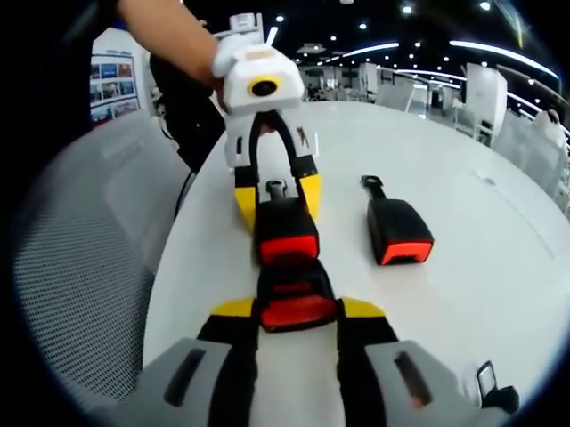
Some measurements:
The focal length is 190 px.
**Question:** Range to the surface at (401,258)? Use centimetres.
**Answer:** 13.7cm

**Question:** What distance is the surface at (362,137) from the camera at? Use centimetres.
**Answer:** 45.0cm

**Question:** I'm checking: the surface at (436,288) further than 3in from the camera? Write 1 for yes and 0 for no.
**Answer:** 1

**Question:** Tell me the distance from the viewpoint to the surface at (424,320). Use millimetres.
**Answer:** 102mm

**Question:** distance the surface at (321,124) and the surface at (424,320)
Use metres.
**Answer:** 0.649m

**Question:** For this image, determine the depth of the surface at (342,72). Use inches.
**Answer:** 187.6in

